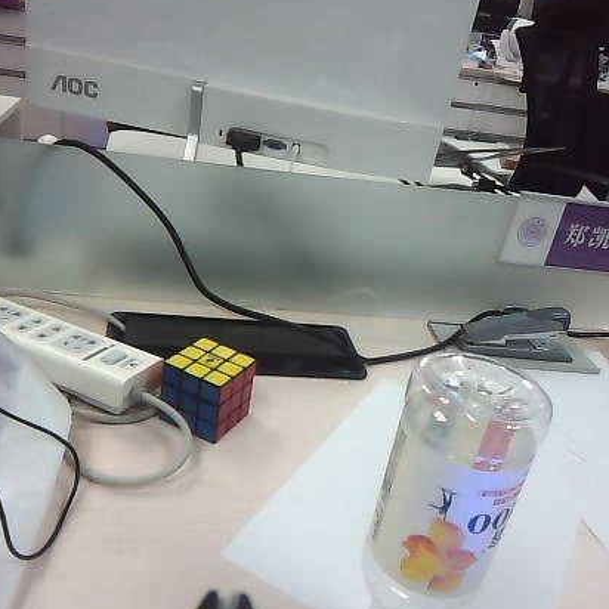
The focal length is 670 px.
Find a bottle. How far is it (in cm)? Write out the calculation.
Location: (456, 497)
Opposite edges: (379, 498), (495, 547)
Size in pixels = √((495 − 379)² + (547 − 498)²) = 126 px
Actual size ≈ 5.8 cm
Depth = focal length × actual size ÷ size in pixels = 670 × 5.8 ÷ 126 = 30.8 cm
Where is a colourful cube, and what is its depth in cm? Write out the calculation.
Location: (207, 386)
Opposite edges: (182, 350), (243, 417)
Size in pixels = √((243 − 182)² + (417 − 350)²) = 91 px
Actual size ≈ 7.9 cm
Depth = focal length × actual size ÷ size in pixels = 670 × 7.9 ÷ 91 = 58.2 cm
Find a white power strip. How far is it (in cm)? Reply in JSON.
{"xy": [65, 351], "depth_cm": 56.4}
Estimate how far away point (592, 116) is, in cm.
205.8
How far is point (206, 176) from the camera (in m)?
0.70
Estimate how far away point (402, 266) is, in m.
0.79
